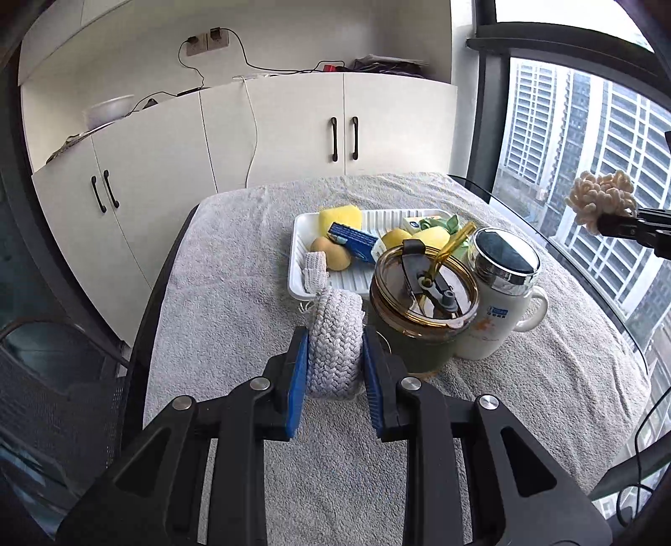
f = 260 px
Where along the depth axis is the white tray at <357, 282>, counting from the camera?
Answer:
Estimated at 34.1 centimetres.
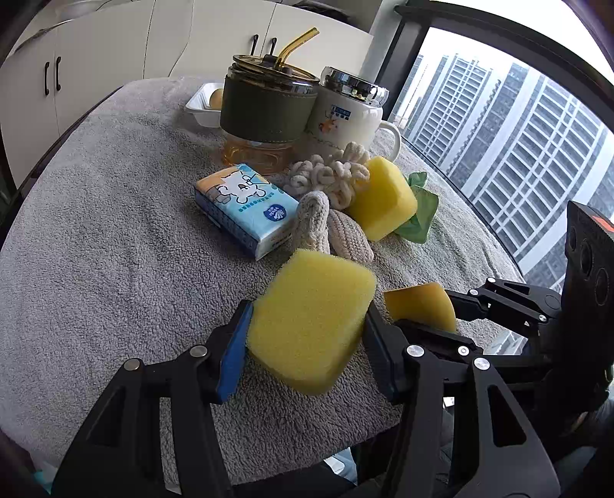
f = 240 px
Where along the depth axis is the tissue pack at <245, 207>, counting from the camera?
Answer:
Estimated at 15.4 centimetres.
